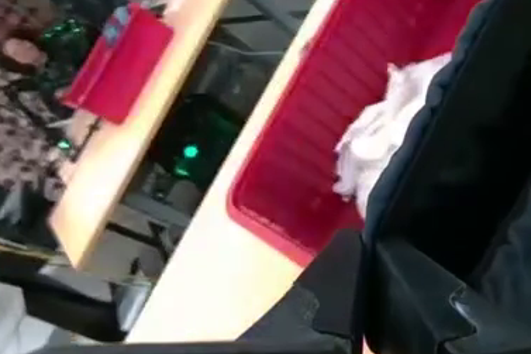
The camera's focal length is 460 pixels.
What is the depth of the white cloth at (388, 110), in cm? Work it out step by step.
Actual size ≈ 25.1 cm
Edge pixels: (342, 195), (415, 63)
Apparent size = √((415 − 342)² + (195 − 63)²) = 151 px
Distance from the camera = focal length × actual size / apparent size = 460 × 25.1 / 151 = 76.5 cm
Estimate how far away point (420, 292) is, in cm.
7.2
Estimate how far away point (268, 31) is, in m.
2.68
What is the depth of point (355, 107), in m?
0.76
